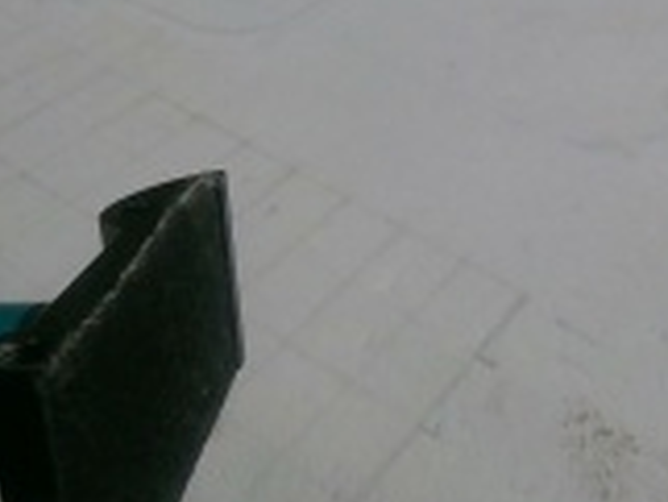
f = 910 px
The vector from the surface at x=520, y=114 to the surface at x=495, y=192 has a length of 39mm.
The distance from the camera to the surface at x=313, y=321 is 229mm.
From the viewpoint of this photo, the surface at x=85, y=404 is 71mm away.
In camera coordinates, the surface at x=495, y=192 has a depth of 258mm.
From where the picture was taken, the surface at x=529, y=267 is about 238mm away.
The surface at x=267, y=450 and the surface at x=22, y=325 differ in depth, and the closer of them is the surface at x=22, y=325.
